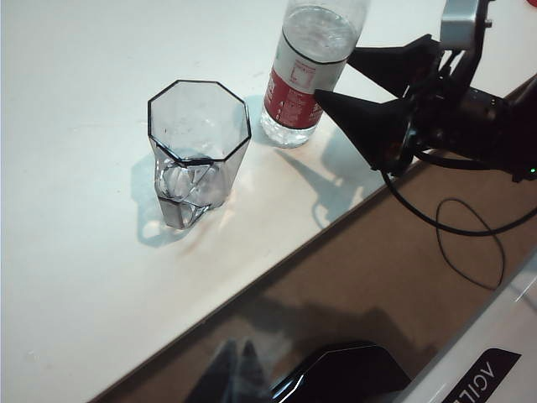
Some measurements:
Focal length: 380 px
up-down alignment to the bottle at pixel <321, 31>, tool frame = up: 0.051 metres
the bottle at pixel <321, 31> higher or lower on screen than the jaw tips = higher
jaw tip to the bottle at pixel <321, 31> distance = 0.273 metres
